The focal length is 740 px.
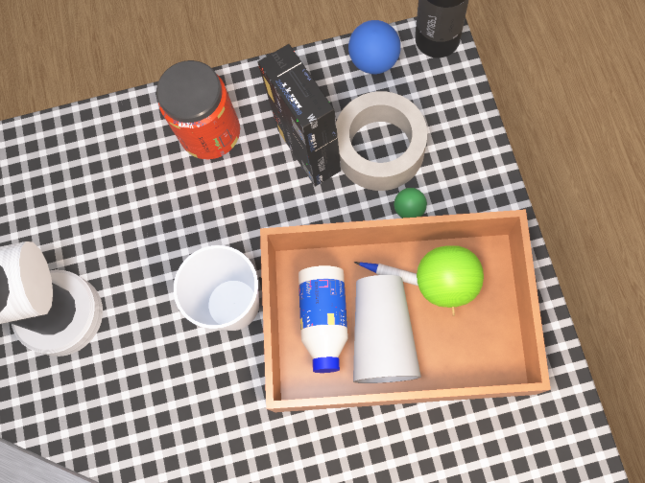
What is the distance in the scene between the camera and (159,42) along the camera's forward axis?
6.634 ft

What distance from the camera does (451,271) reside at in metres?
0.79

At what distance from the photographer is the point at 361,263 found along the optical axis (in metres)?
0.88

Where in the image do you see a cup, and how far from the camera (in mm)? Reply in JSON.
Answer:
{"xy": [217, 288], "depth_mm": 896}

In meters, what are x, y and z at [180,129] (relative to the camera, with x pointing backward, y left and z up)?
(-0.860, 0.163, 0.129)

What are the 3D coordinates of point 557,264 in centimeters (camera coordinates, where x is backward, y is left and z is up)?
(-178.5, -57.2, -5.5)

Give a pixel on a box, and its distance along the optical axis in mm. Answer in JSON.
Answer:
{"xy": [301, 114], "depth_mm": 762}

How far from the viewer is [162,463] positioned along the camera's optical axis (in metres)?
0.85

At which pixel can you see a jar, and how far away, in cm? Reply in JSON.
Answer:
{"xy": [198, 109], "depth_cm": 83.3}

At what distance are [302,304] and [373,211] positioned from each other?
6.26 inches

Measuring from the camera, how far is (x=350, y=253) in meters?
0.90

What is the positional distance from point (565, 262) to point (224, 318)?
1147mm

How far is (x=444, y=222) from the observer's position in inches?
32.66

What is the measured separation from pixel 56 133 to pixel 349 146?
15.28 inches

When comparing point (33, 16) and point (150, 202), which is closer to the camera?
point (150, 202)

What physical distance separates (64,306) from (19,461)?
0.18m

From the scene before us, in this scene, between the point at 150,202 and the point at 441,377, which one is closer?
the point at 441,377

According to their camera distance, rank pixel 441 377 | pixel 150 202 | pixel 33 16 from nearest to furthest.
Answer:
pixel 441 377, pixel 150 202, pixel 33 16

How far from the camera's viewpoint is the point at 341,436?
84.3 centimetres

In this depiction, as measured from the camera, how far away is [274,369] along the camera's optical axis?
81.8cm

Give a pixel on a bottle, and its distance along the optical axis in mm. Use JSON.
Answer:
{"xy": [322, 315], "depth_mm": 818}
